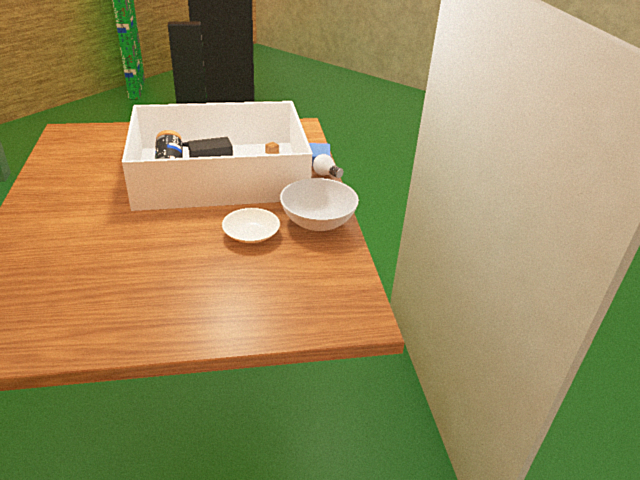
Give me the width of the bowl at (250,225), please. 0.12 metres
How far from the camera would you say the bulb at (326,166) is? 1.32 metres
Estimate how far from the lens the bowl at (250,225) is. 1.16 metres
